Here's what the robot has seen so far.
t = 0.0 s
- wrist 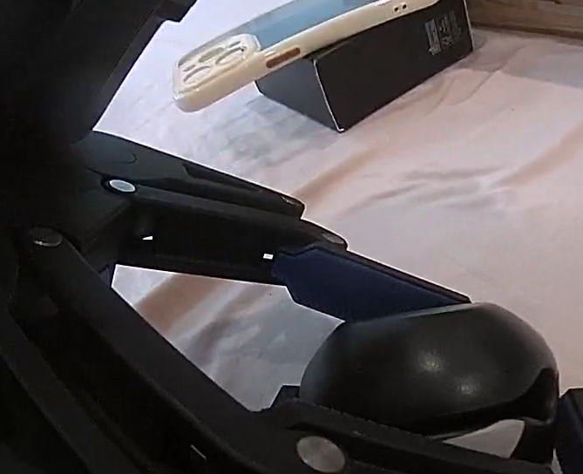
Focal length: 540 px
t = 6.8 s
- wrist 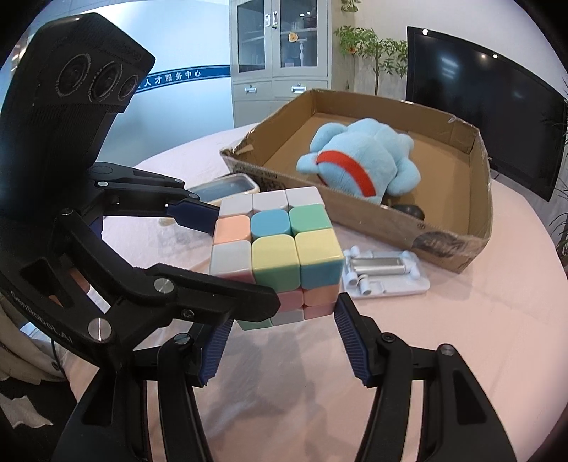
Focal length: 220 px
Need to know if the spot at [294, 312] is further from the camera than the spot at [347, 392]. No
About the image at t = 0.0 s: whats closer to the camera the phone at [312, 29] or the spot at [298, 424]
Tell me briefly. Going with the spot at [298, 424].
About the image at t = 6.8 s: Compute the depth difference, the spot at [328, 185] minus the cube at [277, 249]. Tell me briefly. 200 mm behind.
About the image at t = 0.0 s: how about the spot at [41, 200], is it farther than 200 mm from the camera No
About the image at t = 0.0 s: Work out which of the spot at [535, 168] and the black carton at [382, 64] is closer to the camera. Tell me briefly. The spot at [535, 168] is closer.
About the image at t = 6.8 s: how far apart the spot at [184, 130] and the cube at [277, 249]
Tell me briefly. Roughly 1563 mm in a straight line.
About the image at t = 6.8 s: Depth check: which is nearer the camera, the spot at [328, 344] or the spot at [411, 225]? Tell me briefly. Pretty sure it's the spot at [328, 344].
